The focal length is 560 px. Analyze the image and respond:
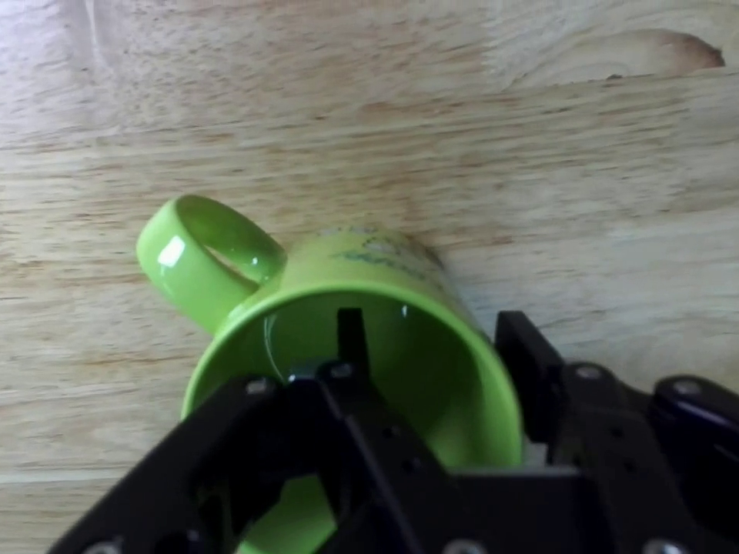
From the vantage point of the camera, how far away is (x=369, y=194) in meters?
0.219

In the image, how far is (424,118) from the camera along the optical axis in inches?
8.36

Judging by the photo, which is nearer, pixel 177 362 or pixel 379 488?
pixel 379 488

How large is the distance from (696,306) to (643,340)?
0.92 inches

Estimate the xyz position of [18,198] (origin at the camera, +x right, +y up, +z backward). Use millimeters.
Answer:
(-140, 32, -217)

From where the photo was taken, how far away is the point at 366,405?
0.109 meters

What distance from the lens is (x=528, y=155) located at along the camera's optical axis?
0.217 metres

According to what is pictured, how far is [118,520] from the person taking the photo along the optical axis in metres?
0.081

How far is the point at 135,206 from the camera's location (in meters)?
0.218

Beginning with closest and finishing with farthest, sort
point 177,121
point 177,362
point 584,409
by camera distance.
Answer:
point 584,409 < point 177,121 < point 177,362

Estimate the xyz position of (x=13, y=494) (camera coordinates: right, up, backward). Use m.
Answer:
(-0.165, -0.101, -0.251)

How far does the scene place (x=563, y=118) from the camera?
8.41 inches

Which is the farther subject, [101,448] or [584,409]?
[101,448]

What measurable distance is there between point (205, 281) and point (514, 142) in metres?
0.130

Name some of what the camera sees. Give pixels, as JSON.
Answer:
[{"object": "cup", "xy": [365, 269]}]

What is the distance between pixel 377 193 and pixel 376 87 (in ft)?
0.128

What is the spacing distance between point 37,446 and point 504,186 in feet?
0.757

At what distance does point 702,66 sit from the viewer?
0.689ft
